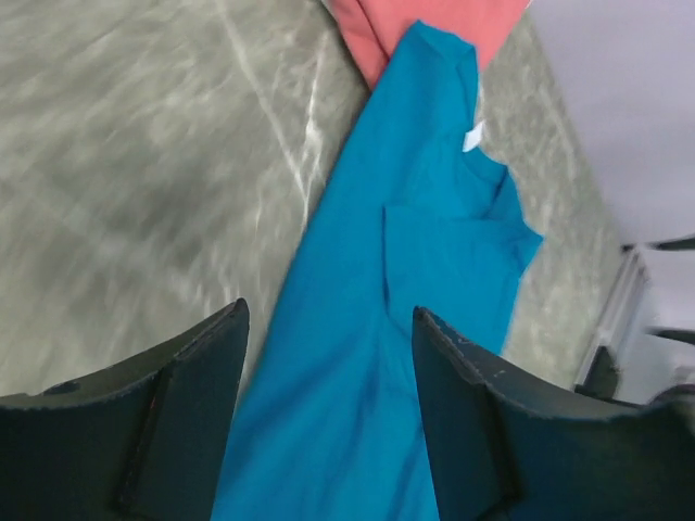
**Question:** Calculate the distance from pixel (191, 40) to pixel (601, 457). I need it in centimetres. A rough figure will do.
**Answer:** ~29 cm.

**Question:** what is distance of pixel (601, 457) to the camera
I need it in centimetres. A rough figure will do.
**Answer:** ~4 cm.

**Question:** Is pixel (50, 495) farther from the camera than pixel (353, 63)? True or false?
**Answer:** False.

